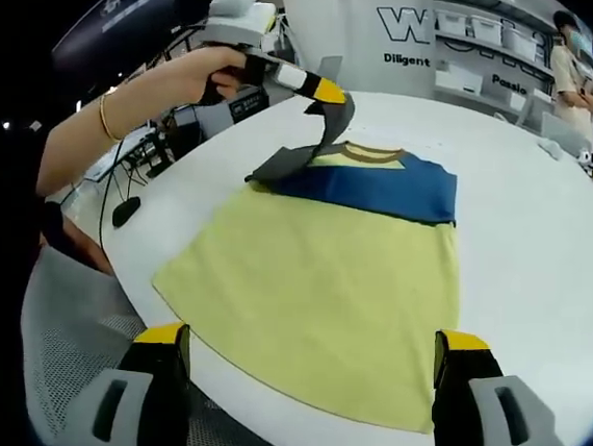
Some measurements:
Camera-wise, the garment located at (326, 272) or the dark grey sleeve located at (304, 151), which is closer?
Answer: garment
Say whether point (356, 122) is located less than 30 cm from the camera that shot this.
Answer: no
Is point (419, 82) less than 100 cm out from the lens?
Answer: no
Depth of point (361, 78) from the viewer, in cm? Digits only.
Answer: 212
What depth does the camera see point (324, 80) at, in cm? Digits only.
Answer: 21
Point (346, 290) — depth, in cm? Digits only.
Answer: 21
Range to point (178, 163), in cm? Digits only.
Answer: 60
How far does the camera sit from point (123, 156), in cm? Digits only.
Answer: 51
